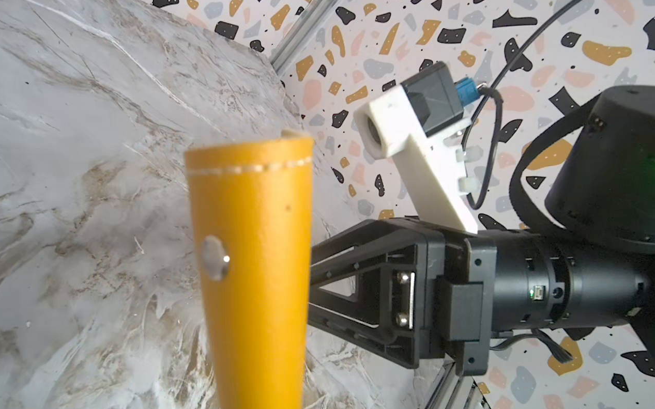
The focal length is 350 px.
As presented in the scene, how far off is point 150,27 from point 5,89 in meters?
0.279

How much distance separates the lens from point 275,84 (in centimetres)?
76.1

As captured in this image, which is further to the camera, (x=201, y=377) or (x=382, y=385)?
(x=382, y=385)

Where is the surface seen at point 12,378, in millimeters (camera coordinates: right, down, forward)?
(-194, 100, 175)

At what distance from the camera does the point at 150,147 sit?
375mm

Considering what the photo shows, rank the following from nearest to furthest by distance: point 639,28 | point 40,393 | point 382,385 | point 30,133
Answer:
point 40,393 < point 30,133 < point 382,385 < point 639,28

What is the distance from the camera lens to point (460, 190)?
0.716 ft

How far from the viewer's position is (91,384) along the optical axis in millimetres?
207

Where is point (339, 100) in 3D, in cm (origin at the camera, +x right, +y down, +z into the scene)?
(1.7, -21.1, 81.8)

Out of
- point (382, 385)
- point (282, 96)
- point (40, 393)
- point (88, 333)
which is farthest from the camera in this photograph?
point (282, 96)

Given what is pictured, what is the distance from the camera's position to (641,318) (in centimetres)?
22.7

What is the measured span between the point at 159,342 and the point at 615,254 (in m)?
0.305

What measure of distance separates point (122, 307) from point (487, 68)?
0.688 m

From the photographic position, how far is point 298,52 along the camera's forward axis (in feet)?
2.794

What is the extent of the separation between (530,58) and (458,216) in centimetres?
57.2

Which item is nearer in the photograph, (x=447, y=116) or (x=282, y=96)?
(x=447, y=116)

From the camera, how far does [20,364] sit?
0.599 feet

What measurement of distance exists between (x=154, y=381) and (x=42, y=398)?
0.077 metres

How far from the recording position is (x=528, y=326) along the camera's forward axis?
8.40 inches

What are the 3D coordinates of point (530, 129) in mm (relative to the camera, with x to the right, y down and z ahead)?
(327, -112, 675)

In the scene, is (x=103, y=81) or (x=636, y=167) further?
(x=103, y=81)

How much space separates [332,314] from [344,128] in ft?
2.149

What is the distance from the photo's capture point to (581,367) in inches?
25.74
